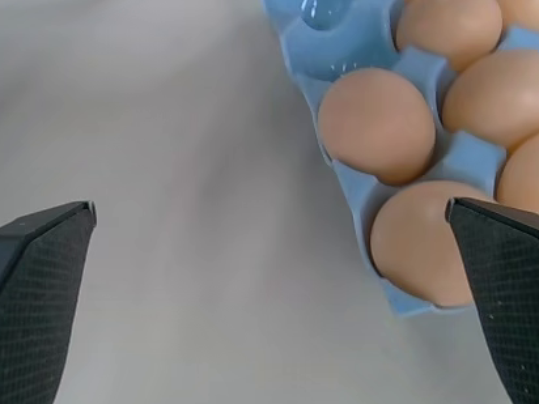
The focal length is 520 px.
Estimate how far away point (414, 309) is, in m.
0.14
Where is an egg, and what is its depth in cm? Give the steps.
Position in the image: (376, 122)
Edges: (323, 97), (434, 148)
Apparent size = sqrt((434 - 323)**2 + (148 - 97)**2) = 122 px
Actual size ~ 4.2 cm
Distance from the camera = focal length * actual size / apparent size = 520 * 4.2 / 122 = 17.9 cm
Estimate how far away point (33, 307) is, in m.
0.07
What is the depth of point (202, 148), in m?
0.23
